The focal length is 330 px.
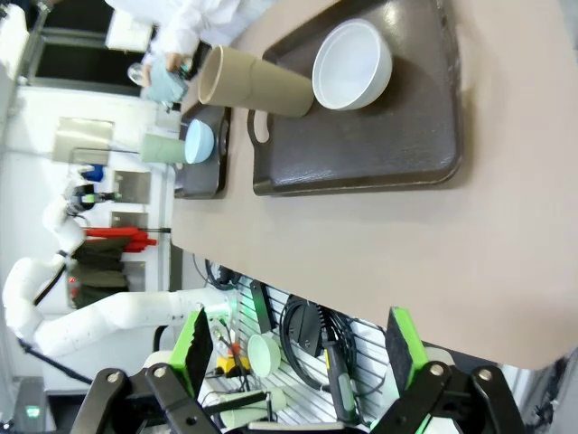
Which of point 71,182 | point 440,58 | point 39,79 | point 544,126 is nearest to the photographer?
point 544,126

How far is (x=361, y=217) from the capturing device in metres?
0.41

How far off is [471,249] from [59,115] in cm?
450.5

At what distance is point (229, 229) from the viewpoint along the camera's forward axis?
0.73 m

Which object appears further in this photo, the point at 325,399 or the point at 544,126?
the point at 325,399

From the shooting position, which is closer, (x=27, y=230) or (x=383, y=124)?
(x=383, y=124)

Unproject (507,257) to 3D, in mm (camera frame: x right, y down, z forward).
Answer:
(197, 30, 252)

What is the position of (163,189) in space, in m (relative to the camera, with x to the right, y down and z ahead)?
(-1.695, -0.463, 4.146)

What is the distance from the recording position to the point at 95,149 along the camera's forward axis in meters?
3.58

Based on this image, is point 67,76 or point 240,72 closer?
point 240,72

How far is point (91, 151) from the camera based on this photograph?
355.6 cm

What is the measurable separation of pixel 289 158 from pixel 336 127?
11.7 centimetres

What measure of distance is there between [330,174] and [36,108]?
4407mm

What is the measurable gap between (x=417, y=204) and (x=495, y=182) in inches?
3.65

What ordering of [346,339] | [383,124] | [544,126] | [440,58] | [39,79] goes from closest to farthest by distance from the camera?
[544,126]
[440,58]
[383,124]
[346,339]
[39,79]

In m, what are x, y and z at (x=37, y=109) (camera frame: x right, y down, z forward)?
(-3.189, -1.441, 3.082)

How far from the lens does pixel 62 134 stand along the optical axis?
130.49 inches

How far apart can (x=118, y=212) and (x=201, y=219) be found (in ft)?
11.73

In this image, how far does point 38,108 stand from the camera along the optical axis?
3.08m

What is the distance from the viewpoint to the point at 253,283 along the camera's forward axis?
899 mm

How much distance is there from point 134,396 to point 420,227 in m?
0.32

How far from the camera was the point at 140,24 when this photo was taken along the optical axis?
2.51 meters

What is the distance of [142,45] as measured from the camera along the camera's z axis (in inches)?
101.28
